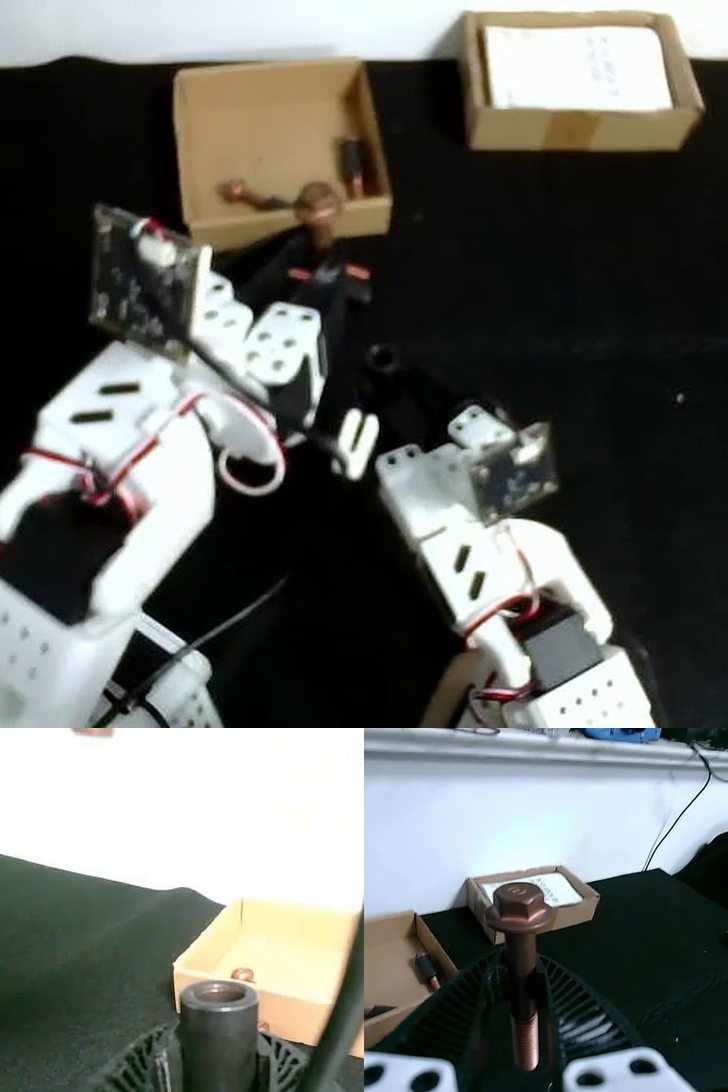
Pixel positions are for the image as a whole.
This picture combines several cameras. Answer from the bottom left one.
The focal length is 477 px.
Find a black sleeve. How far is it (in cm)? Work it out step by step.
Position in the image: (217, 1055)
Opposite edges: (182, 1061), (257, 1062)
Apparent size = sqrt((257 - 182)^2 + (1062 - 1061)^2) = 75 px
Actual size ≈ 1.8 cm
Distance from the camera = focal length * actual size / apparent size = 477 * 1.8 / 75 = 11.4 cm
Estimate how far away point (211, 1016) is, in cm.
10.6
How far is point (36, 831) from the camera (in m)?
0.58
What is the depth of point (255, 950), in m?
0.43
